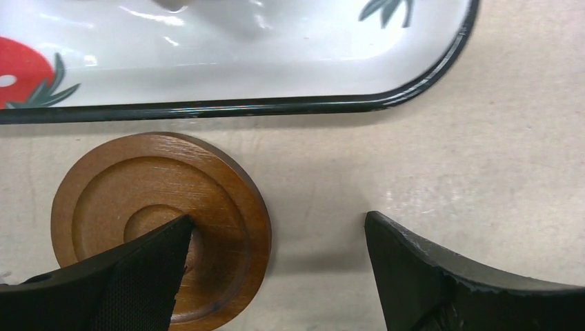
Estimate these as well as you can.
- Work out how far the sixth coaster at (138, 199) is from the camera's viewpoint. (Unit: inches) Leave out the unit.
= 5.8
- depth of the spot at (199, 250)
(Unit: inches) Leave out the unit.
= 5.9
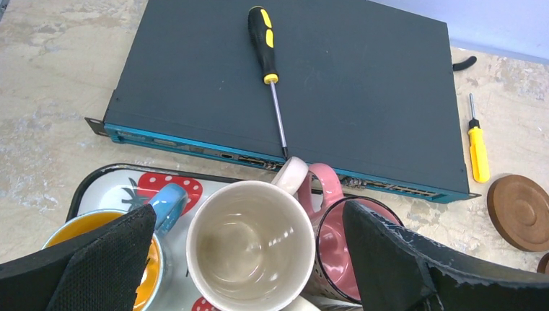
- Work out how far the blue-handled cup at (169, 199) is from the camera's viewpoint. (Unit: inches) Leave out the unit.
= 10.0
- depth of the pink cup at (332, 250)
(Unit: inches) Leave out the unit.
= 10.0
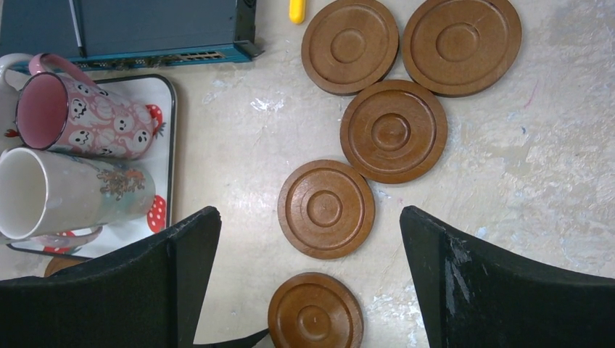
- Work out how far the cream cup at (66, 193) is from the camera's viewpoint. (Unit: inches) Leave out the unit.
= 12.4
- depth of the pink cup at (80, 117)
(Unit: inches) Leave out the unit.
= 13.2
